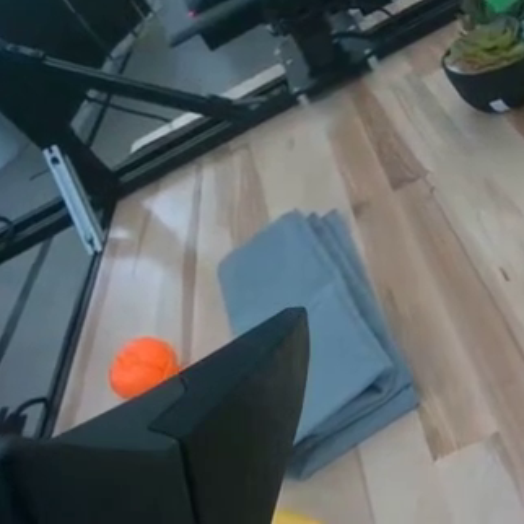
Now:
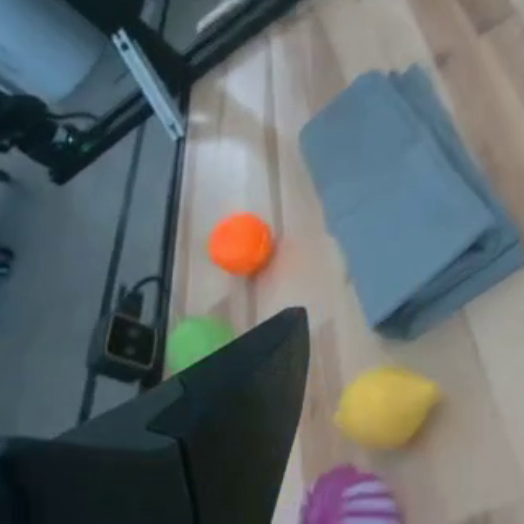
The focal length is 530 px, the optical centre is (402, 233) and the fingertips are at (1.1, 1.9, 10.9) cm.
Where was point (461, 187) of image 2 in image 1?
[363, 329]
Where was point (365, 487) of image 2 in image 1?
out of view
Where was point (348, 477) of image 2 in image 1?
out of view
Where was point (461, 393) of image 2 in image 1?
out of view
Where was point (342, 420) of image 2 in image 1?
out of view
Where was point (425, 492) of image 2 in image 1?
out of view
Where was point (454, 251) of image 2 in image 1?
[355, 389]
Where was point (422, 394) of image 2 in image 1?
out of view
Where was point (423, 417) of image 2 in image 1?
out of view
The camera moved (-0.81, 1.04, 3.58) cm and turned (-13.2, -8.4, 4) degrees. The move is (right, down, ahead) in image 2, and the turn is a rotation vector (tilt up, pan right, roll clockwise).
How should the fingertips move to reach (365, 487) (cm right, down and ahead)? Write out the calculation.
Same point in image 1: out of view, so can't triangulate
Depth by eye ≈ 26.6 cm
Right of the camera = (x − centre x) × depth ÷ focal length = (365 − 402) × 26.6 ÷ 530 = -1.9 cm
Down from the camera = (y − centre y) × depth ÷ focal length = (487 − 233) × 26.6 ÷ 530 = 12.7 cm
Offset = (right, down, depth) − fingertips = (-1.9, 12.7, 26.6) − (1.1, 1.9, 10.9) = (-3.0, 10.8, 15.7) cm
Would closing now pinch that exact spot? no
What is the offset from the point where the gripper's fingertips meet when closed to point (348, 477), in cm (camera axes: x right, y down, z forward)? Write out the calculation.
Same point in image 1: out of view, so can't triangulate
Depth by eye ≈ 27.2 cm
Right of the camera = (x − centre x) × depth ÷ focal length = (348 − 402) × 27.2 ÷ 530 = -2.8 cm
Down from the camera = (y − centre y) × depth ÷ focal length = (477 − 233) × 27.2 ÷ 530 = 12.5 cm
Offset = (right, down, depth) − fingertips = (-2.8, 12.5, 27.2) − (1.1, 1.9, 10.9) = (-3.9, 10.6, 16.3) cm
Would closing now pinch that exact spot? no
